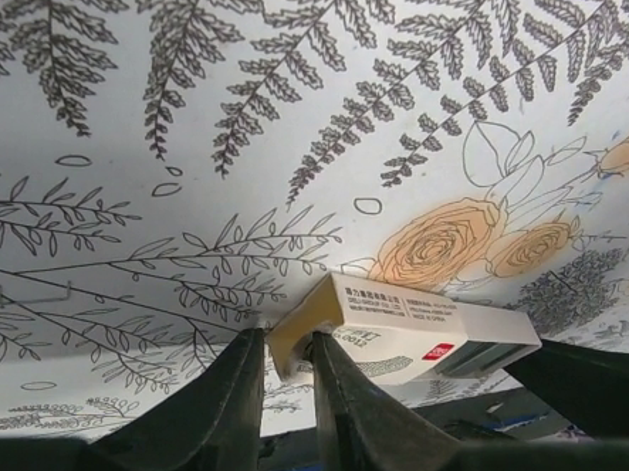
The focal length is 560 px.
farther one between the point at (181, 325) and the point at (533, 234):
The point at (533, 234).
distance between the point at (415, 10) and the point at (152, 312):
8.2 centimeters.
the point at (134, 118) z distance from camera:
8.5 centimeters.
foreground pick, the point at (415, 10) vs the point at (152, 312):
The point at (415, 10).
